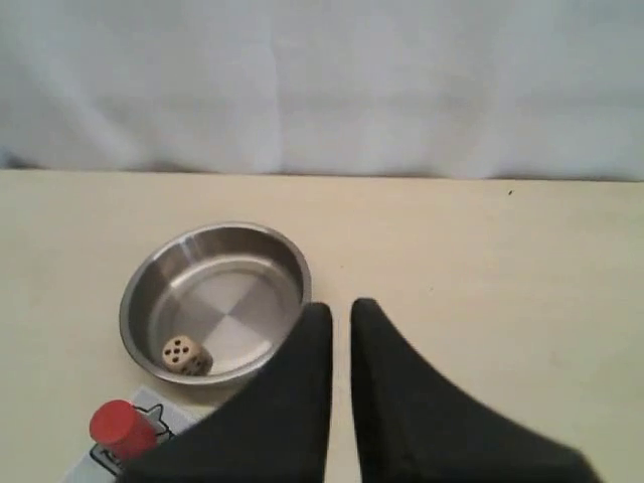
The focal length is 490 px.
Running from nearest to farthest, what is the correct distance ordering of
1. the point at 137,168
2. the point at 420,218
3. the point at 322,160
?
the point at 420,218 → the point at 322,160 → the point at 137,168

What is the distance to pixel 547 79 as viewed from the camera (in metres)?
0.496

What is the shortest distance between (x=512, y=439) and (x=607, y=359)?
0.456m

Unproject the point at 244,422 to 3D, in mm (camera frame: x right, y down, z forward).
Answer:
(-10, 27, 67)

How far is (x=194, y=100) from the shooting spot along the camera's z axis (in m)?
0.565

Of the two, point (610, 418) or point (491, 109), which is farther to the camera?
point (491, 109)

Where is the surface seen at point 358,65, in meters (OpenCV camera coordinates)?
(0.038, -0.158, 0.507)

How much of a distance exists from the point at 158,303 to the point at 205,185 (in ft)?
0.598

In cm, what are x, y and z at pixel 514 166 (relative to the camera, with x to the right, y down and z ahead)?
(22.9, -6.5, 58.9)

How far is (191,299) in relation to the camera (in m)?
0.514

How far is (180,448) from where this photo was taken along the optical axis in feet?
0.196

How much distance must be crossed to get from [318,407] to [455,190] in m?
0.547

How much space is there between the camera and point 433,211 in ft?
1.878

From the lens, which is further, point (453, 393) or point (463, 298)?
point (463, 298)

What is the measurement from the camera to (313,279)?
1.715ft

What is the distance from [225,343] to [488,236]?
0.299 meters

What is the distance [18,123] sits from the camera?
0.622 meters

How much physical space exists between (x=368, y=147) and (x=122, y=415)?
1.242ft

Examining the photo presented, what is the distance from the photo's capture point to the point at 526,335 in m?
0.462

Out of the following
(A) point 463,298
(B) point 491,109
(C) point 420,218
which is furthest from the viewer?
(C) point 420,218

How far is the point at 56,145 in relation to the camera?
2.127 feet

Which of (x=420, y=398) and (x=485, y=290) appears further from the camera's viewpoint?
(x=485, y=290)

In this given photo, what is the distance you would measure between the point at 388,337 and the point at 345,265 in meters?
0.437
